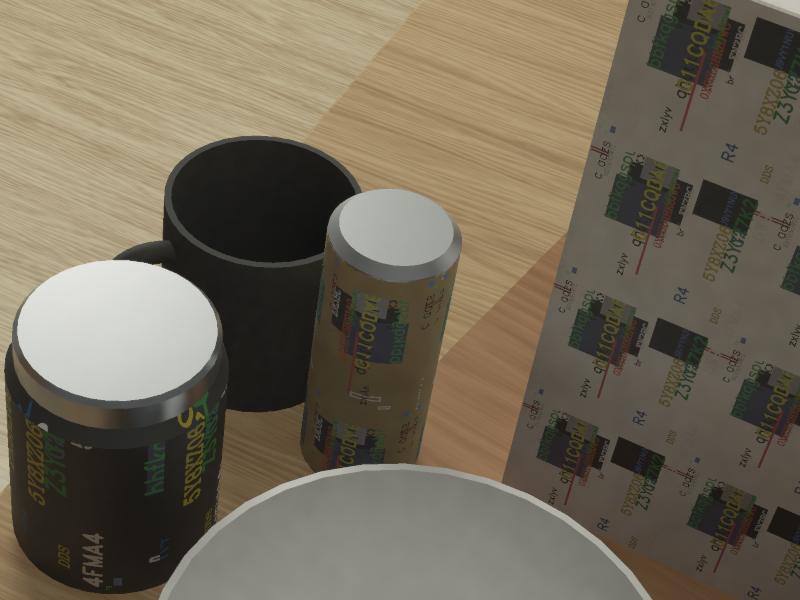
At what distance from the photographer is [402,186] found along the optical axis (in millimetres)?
879

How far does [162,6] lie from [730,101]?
157.4 centimetres

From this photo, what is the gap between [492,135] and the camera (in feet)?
3.020

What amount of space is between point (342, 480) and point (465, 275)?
223 millimetres

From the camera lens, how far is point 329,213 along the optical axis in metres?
0.763

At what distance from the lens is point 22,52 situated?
77.02 inches

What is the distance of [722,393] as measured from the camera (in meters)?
0.645

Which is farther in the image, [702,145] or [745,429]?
[745,429]

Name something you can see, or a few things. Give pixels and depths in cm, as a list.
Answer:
- jar (114, 424): 60.1 cm

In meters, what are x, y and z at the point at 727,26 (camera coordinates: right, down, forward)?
(0.107, -0.090, 0.549)

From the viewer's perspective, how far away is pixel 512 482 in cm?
73.0

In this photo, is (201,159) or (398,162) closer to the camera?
(201,159)

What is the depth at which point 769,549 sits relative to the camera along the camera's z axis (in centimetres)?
68.5

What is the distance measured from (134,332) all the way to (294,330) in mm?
115

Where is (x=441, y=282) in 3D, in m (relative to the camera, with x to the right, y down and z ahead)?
(0.016, -0.007, 0.646)

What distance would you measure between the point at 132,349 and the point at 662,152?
20.5cm

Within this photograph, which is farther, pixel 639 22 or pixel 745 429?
pixel 745 429

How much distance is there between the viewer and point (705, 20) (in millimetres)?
551
